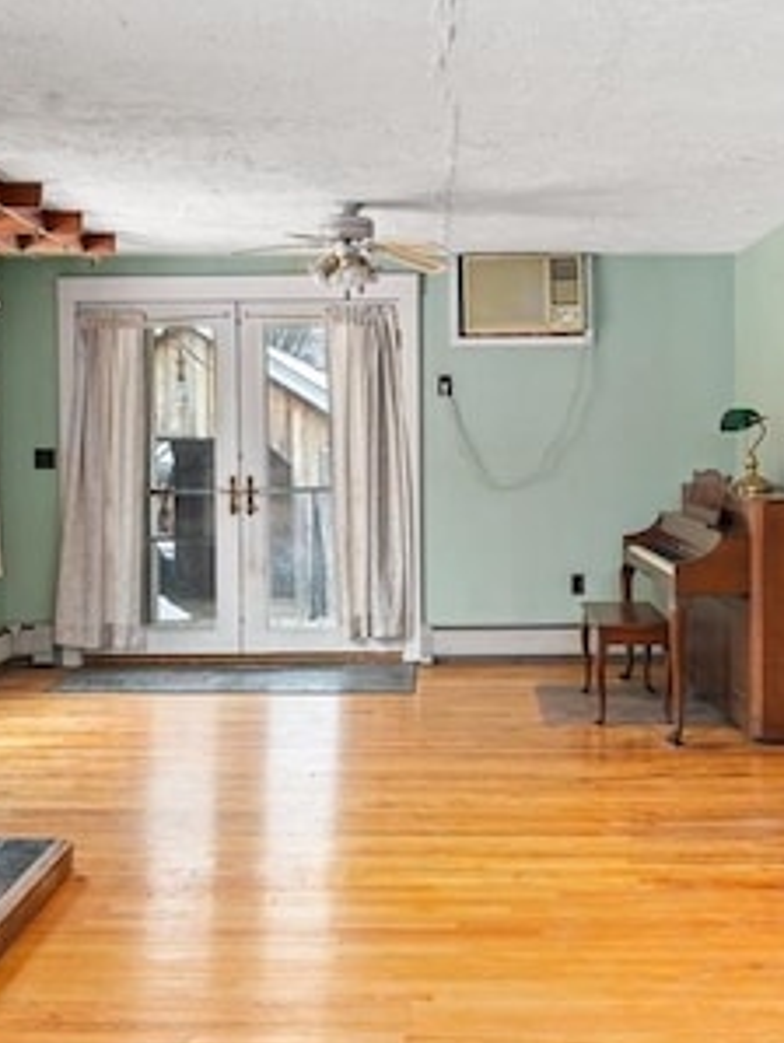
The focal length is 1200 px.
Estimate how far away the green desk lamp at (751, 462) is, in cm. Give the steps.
Edges: (742, 405), (749, 496)
True span ≈ 38.7 cm
Apparent span = sqrt((749 - 742)^2 + (496 - 405)^2) = 91 px
Distance = focal length * true span / apparent span = 1200 * 38.7 / 91 = 510.3 cm
